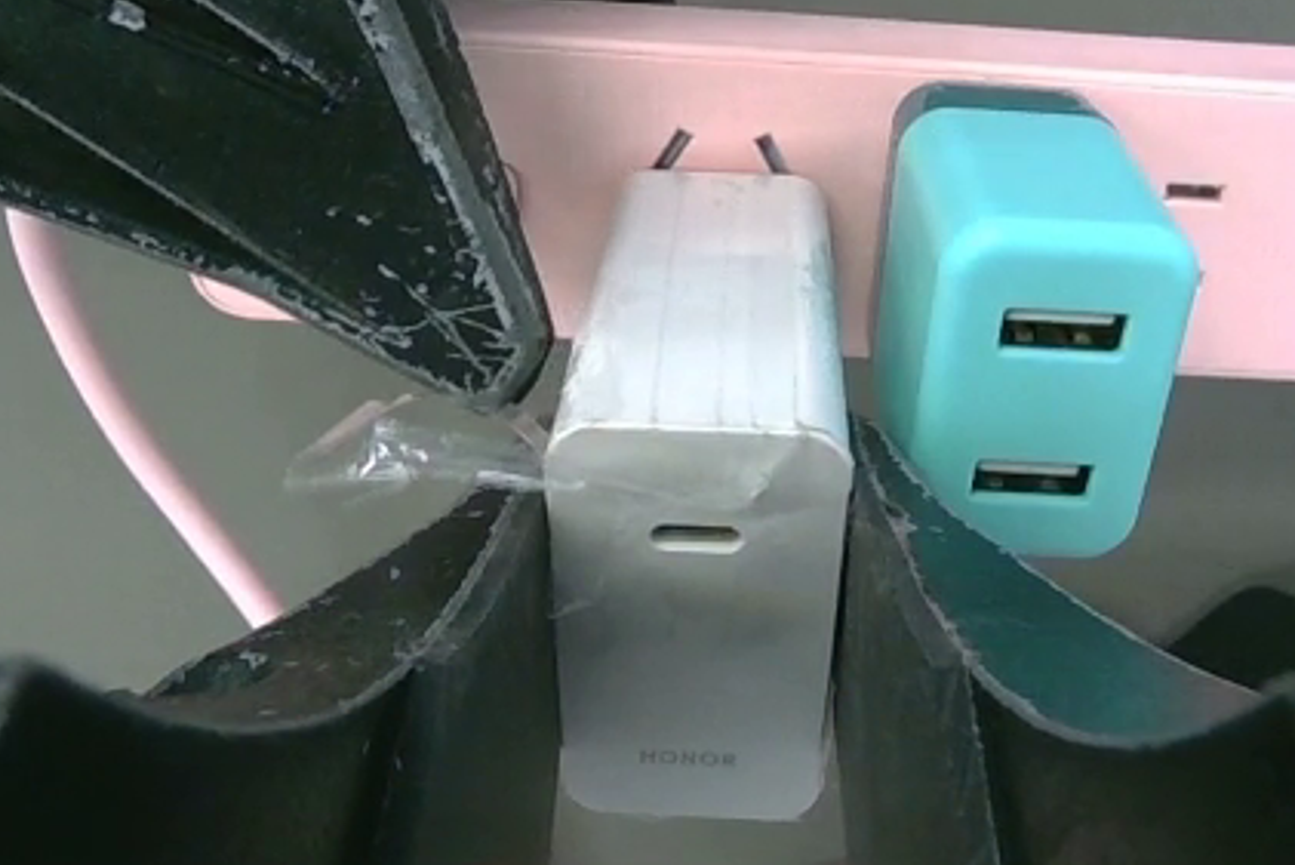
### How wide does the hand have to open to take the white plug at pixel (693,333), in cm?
2.8

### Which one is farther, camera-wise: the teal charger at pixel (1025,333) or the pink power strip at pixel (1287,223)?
pink power strip

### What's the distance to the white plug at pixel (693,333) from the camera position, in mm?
125

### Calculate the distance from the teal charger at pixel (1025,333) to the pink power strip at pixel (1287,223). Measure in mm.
61

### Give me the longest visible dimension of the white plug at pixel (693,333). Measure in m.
0.075

